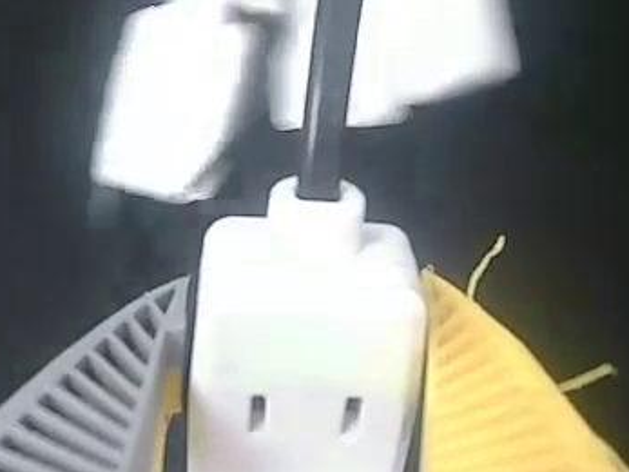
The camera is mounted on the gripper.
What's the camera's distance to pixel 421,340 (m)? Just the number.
0.12

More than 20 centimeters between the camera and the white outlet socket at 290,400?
nope

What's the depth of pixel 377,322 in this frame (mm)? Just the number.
113

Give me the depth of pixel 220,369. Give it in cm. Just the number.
12

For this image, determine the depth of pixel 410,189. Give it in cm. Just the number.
25

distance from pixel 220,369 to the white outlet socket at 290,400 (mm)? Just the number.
11

